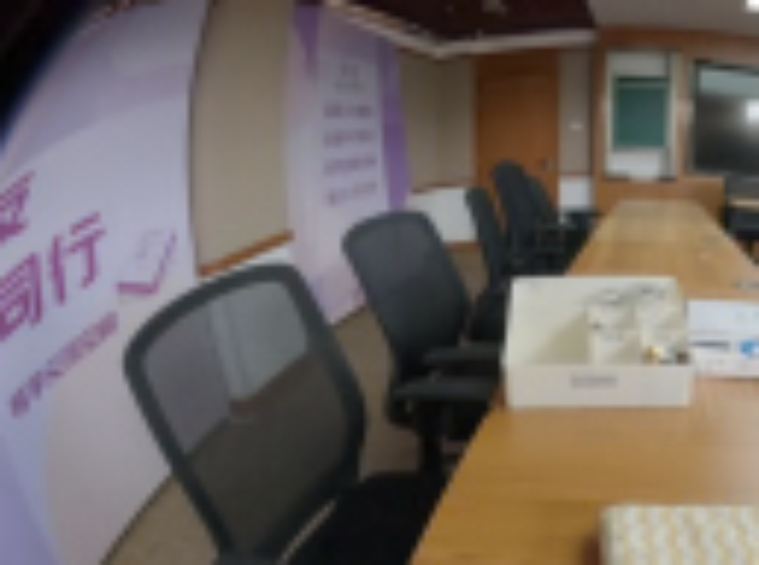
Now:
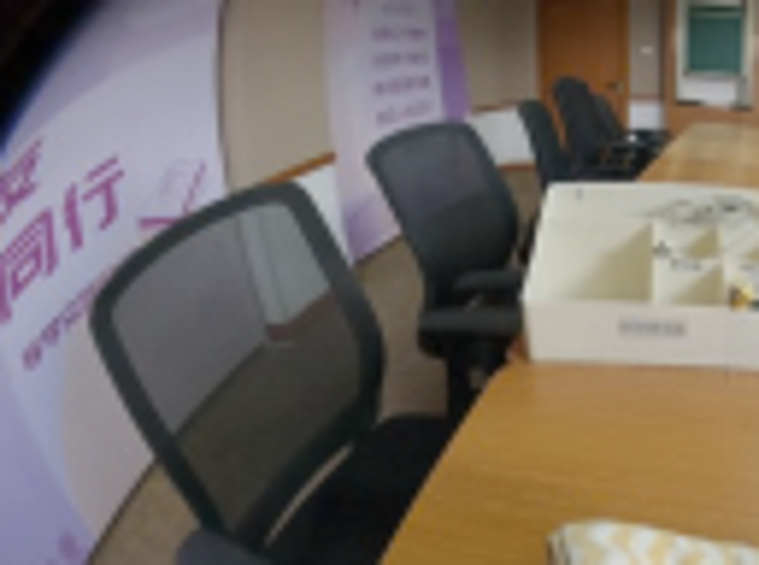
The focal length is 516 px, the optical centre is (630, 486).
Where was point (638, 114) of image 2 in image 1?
[568, 192]
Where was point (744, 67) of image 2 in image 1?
[668, 138]
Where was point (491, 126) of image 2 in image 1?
[436, 207]
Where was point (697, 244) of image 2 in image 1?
[621, 320]
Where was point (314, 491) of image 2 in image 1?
[308, 536]
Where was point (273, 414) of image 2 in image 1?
[276, 466]
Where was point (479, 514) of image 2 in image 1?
[489, 499]
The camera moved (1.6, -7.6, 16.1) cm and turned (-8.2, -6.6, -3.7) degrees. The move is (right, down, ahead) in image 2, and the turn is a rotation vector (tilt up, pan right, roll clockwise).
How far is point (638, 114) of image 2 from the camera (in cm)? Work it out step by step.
Match in image 1: (568, 192)
Lens distortion: too large to triangulate
Estimated depth ≈ 430.4 cm
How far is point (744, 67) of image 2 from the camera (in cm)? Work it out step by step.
Match in image 1: (668, 138)
Lens distortion: too large to triangulate
Estimated depth ≈ 371.6 cm
